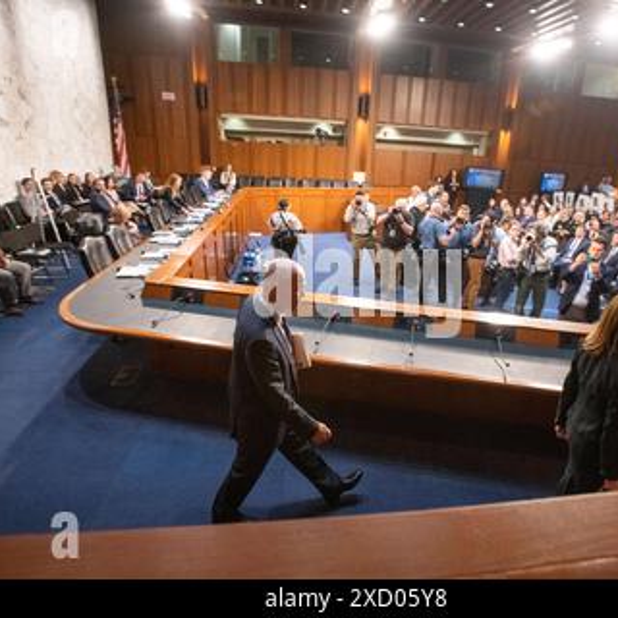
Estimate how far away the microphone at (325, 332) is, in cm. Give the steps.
Edges: (338, 311), (312, 351)
Real size across the view ≈ 42.7 cm
Size in pixels = √((338 − 312)² + (351 − 311)²) = 48 px
Focal length ≈ 450 px
Distance from the camera = focal length × real size / size in pixels = 450 × 42.7 / 48 = 400.3 cm
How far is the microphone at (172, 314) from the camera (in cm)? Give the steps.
Edges: (150, 321), (189, 303)
Real size across the view ≈ 37.5 cm
Size in pixels = √((189 − 150)² + (321 − 303)²) = 43 px
Distance from the camera = focal length × real size / size in pixels = 450 × 37.5 / 43 = 392.4 cm
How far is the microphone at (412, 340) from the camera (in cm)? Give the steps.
Edges: (414, 318), (409, 362)
Real size across the view ≈ 37.1 cm
Size in pixels = √((414 − 409)² + (362 − 318)²) = 44 px
Distance from the camera = focal length × real size / size in pixels = 450 × 37.1 / 44 = 379.4 cm
